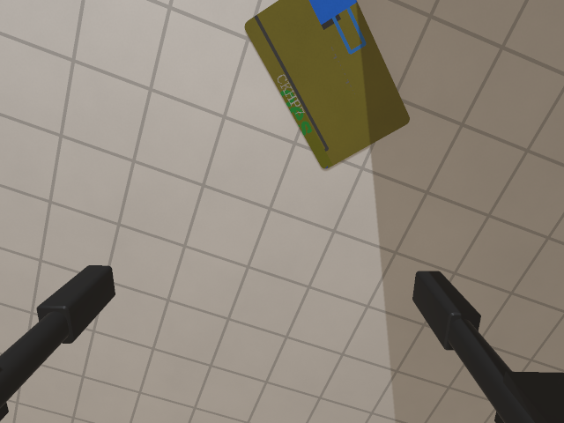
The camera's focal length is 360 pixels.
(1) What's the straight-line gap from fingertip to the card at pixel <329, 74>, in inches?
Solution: roughly 4.6 in
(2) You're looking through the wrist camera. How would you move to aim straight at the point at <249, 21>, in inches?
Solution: left by 0.4 in and up by 3.9 in
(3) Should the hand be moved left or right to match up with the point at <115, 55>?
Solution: left
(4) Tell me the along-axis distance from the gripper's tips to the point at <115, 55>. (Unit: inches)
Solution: roughly 3.4 in
